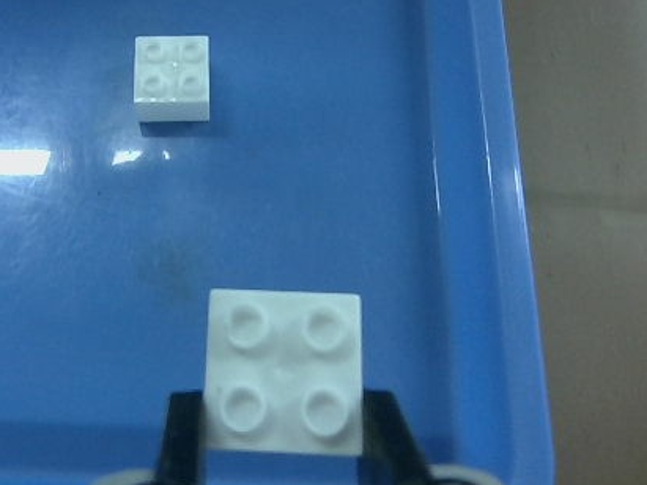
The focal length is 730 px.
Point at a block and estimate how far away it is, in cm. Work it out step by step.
Pixel: (284, 369)
Endpoints: (283, 292), (283, 451)
Size in pixels = 451 - 292 = 159 px
Actual size ≈ 3.1 cm
Distance = focal length · actual size / size in pixels = 730 · 3.1 / 159 = 14.2 cm
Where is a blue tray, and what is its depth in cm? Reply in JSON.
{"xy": [29, 248], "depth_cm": 30.1}
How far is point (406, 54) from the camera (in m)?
0.34
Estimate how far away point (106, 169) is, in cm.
31.5
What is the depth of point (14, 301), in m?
0.29
